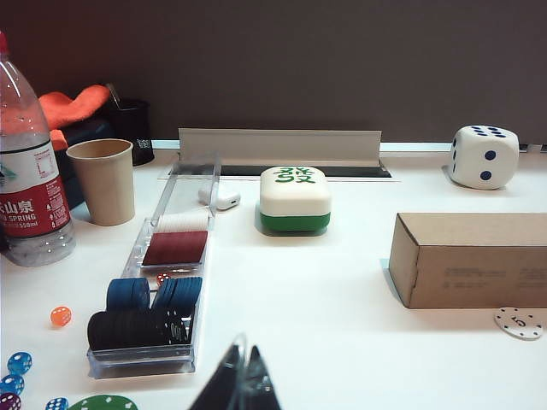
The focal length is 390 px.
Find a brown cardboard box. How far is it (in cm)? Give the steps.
Location: (453, 260)
Edges: (467, 213), (467, 307)
Size in pixels = 307 - 213 = 94 px
True size: about 8.9 cm
Distance from the camera = focal length * true size / size in pixels = 390 * 8.9 / 94 = 36.9 cm
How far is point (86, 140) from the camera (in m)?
0.533
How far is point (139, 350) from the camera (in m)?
0.279
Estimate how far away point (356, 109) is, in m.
0.718
